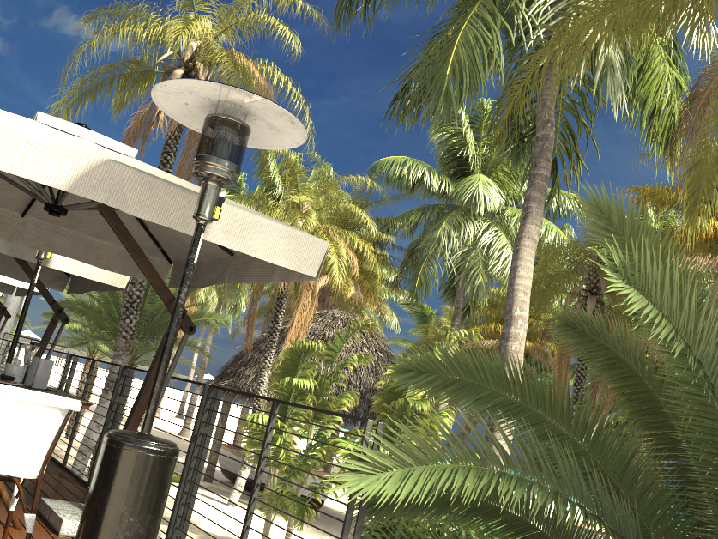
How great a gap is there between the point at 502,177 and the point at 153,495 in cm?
2737

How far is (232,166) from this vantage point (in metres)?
3.23

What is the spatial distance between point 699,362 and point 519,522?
1927 mm

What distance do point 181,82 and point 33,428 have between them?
1.63 m

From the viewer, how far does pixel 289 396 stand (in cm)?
1253

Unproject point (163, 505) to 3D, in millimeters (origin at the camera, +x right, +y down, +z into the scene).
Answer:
(-777, 939, 2995)

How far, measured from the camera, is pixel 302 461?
518 inches

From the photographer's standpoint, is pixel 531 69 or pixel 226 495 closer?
pixel 531 69

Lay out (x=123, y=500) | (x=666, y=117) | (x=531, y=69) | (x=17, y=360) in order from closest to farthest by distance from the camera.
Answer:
(x=123, y=500) → (x=17, y=360) → (x=531, y=69) → (x=666, y=117)

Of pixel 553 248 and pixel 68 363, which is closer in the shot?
pixel 68 363

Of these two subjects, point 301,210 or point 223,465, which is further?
point 223,465

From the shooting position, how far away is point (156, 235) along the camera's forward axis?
18.5ft

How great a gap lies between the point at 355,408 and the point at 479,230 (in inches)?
445

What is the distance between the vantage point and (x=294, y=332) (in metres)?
20.3

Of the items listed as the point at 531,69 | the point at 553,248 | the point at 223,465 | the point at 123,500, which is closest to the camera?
the point at 123,500

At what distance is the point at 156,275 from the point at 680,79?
411 inches

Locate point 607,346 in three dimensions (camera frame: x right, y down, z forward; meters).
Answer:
(1.73, 0.54, 5.34)

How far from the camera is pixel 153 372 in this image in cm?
474

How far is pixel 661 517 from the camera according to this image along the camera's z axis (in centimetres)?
420

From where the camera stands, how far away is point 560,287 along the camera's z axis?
2032cm

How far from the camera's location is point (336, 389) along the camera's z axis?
2137cm

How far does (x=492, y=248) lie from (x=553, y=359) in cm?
825

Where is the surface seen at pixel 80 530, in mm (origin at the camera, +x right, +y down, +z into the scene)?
(-1077, 1009, 2902)
